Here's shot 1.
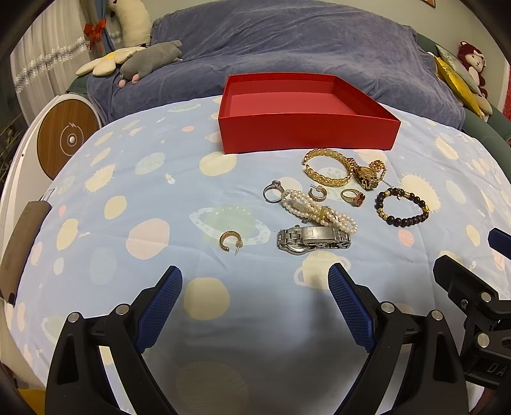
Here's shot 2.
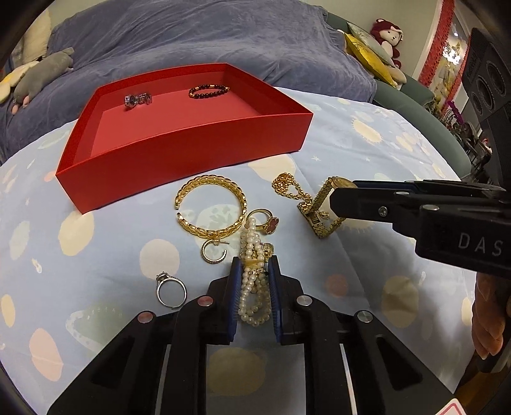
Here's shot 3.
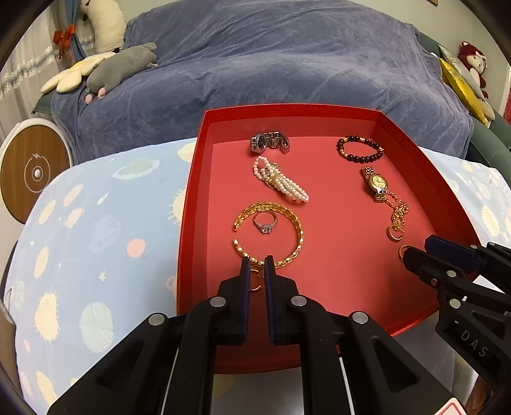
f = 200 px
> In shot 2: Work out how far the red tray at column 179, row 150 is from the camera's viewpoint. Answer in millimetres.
140 millimeters
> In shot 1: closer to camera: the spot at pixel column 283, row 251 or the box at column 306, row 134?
the spot at pixel column 283, row 251
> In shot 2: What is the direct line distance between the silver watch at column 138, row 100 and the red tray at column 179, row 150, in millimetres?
218 millimeters
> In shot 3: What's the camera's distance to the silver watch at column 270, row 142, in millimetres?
224 millimeters
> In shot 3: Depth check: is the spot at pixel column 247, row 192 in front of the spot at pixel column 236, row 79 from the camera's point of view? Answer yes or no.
yes
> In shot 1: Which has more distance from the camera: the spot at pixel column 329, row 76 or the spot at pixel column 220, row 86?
the spot at pixel column 220, row 86
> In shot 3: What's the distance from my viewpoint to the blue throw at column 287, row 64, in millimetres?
552 millimeters
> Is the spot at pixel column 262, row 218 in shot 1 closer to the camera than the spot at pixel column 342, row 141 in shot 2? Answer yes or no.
yes
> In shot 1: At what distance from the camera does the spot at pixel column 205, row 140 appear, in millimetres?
260 millimeters
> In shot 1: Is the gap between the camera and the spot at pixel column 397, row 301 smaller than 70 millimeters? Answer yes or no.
no
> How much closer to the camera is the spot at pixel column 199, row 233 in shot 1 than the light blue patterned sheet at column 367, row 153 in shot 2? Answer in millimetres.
88 millimeters
